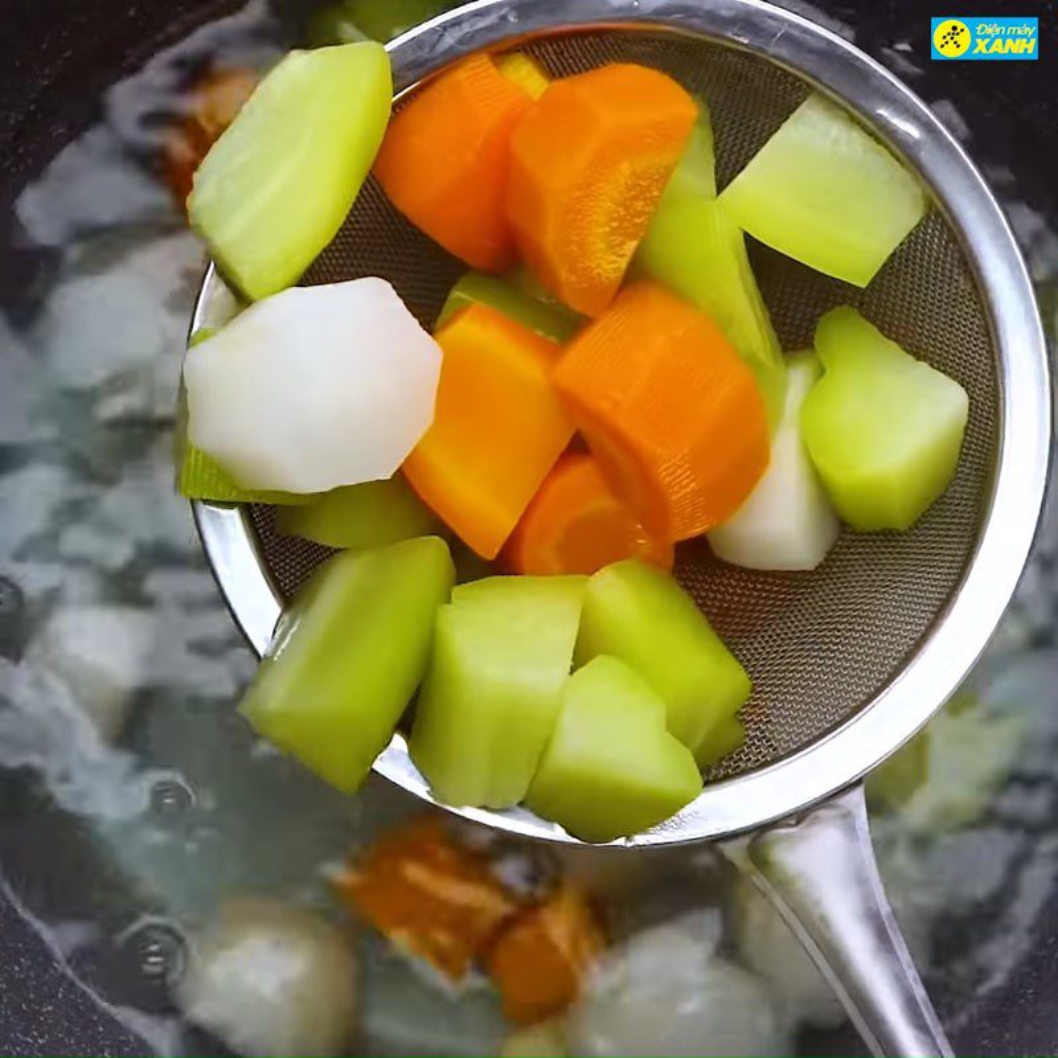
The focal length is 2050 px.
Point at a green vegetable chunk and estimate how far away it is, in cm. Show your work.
Pixel: (712, 265)
Edges: (675, 172), (778, 421)
Size in the image = √((778 − 675)² + (421 − 172)²) = 269 px
True size ≈ 4.5 cm
Distance = focal length × true size ÷ size in the image = 2050 × 4.5 ÷ 269 = 34.3 cm
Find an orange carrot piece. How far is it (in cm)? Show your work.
Pixel: (665, 410)
Edges: (618, 296), (716, 524)
Size in the image = √((716 − 618)² + (524 − 296)²) = 248 px
True size ≈ 4.1 cm
Distance = focal length × true size ÷ size in the image = 2050 × 4.1 ÷ 248 = 33.9 cm
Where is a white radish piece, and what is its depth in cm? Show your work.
Pixel: (314, 389)
Edges: (189, 423), (438, 352)
Size in the image = √((438 − 189)² + (423 − 352)²) = 259 px
True size ≈ 4.1 cm
Distance = focal length × true size ÷ size in the image = 2050 × 4.1 ÷ 259 = 32.5 cm
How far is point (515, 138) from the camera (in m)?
0.340
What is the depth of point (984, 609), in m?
0.359
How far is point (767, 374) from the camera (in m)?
0.351
